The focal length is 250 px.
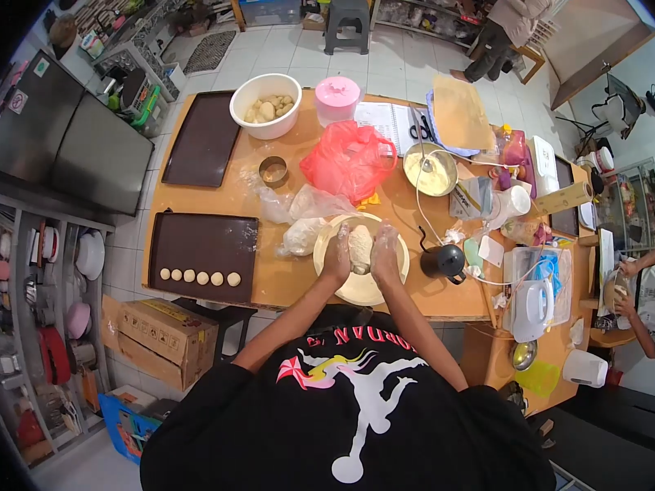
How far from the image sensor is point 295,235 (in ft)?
2.087

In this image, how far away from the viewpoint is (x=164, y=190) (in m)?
0.705

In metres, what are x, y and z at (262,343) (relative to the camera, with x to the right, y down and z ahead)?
(-0.113, 0.165, 0.394)

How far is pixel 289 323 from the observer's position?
1.365 ft

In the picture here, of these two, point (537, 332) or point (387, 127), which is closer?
point (537, 332)

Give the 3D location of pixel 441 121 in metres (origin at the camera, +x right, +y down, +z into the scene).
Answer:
(0.360, -0.408, 0.685)

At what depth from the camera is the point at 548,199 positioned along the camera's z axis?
575mm

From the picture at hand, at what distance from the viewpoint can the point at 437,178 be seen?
677 millimetres

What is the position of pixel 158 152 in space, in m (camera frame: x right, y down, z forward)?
(-1.272, -0.702, 1.483)

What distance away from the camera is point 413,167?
68.1 cm

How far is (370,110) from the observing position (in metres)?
0.741

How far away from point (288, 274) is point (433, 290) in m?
0.421

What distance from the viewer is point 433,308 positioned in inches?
26.51

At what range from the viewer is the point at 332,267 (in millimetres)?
454

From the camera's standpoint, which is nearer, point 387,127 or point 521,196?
point 521,196

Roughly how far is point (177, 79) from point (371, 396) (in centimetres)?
232.8

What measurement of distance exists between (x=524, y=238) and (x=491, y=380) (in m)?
0.497

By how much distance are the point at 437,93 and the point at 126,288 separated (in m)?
2.075

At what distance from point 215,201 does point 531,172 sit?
108.8 centimetres

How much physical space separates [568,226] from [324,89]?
1.111 metres
